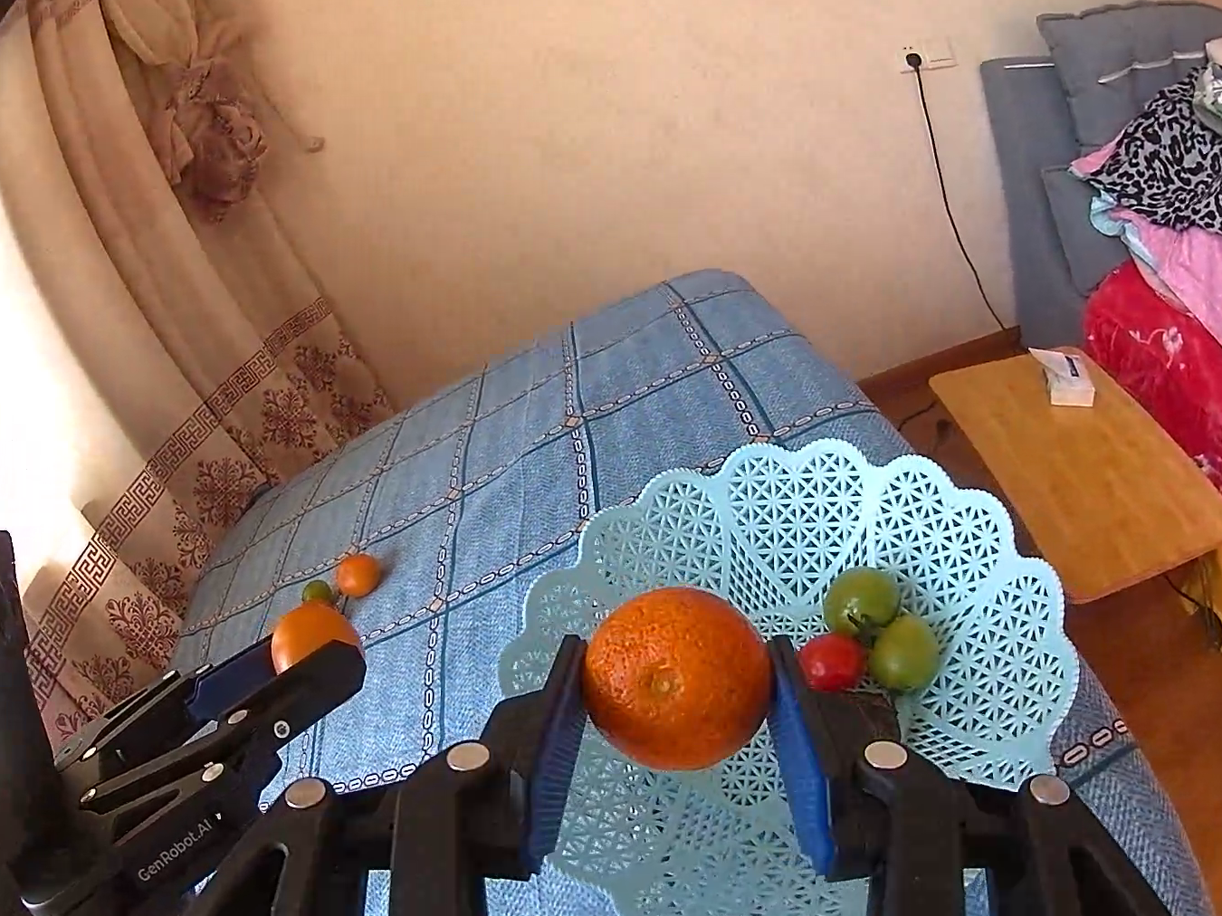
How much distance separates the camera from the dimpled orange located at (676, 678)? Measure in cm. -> Roughly 10 cm.
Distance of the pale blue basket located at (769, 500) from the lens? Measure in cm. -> The depth is 27 cm.
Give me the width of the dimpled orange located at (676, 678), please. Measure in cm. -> Approximately 4 cm.
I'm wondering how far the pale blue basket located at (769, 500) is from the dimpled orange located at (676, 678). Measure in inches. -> Roughly 7 in in a straight line.
